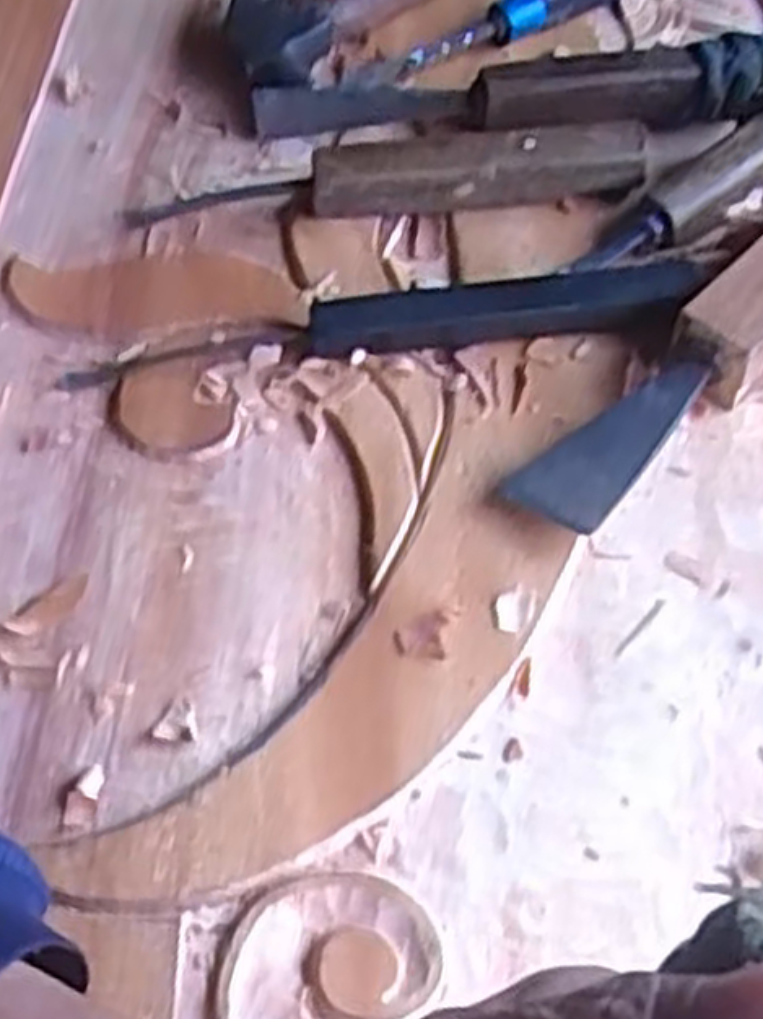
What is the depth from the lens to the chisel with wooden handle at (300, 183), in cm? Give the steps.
Edge pixels: (124, 220), (535, 133)
True size parallel to the image plane ≈ 17.9 cm
Size in pixels = sqrt((535 - 124)^2 + (220 - 133)^2) = 420 px
Focal length ≈ 1250 px
Depth = focal length * true size / size in pixels = 1250 * 17.9 / 420 = 53.3 cm
